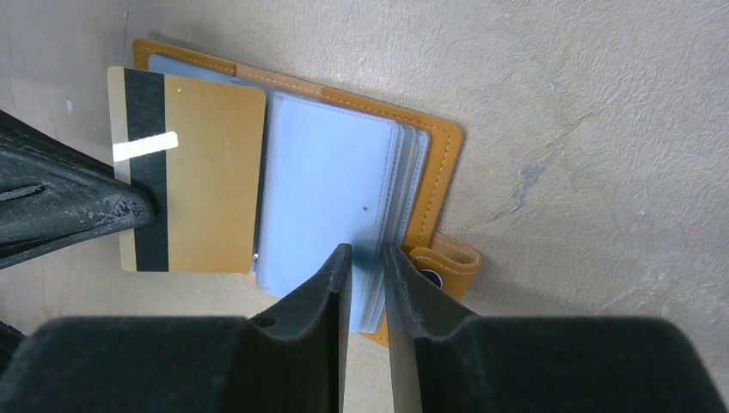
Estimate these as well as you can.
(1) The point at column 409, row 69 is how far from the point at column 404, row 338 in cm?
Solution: roughly 9.6 cm
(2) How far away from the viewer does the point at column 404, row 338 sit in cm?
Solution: roughly 8.0 cm
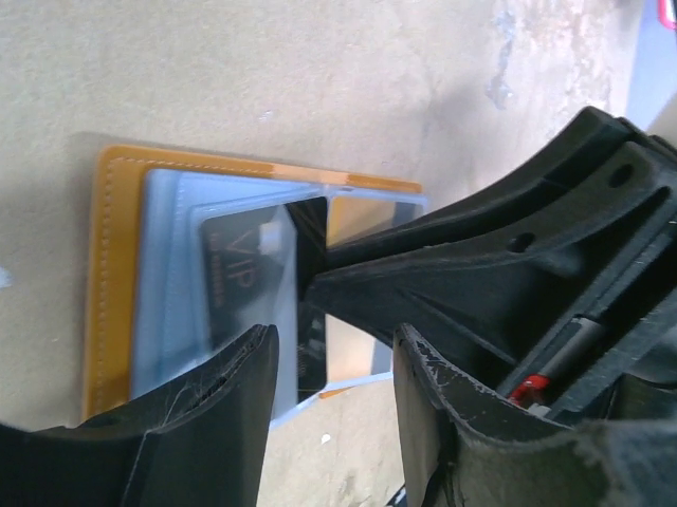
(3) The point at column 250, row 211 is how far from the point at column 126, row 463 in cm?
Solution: roughly 11.0 cm
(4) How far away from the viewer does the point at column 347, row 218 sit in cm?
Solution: roughly 19.6 cm
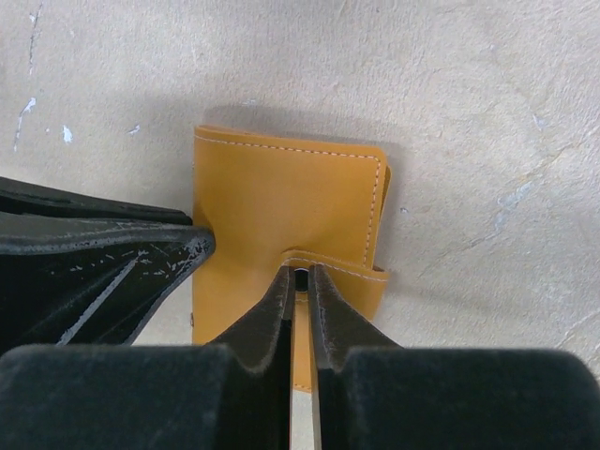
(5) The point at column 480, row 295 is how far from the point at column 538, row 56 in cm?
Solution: roughly 8.0 cm
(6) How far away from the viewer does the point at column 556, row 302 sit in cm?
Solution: roughly 13.8 cm
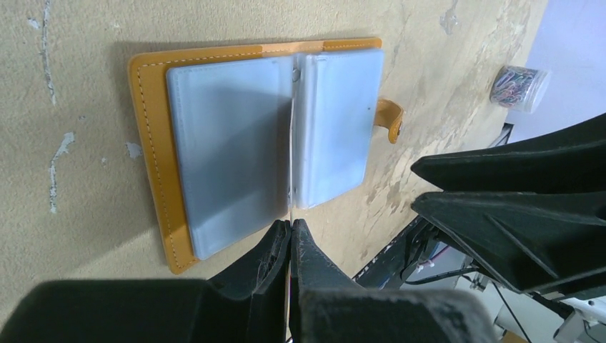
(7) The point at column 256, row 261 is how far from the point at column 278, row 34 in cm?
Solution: roughly 10.9 cm
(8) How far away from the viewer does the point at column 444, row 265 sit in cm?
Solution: roughly 55.4 cm
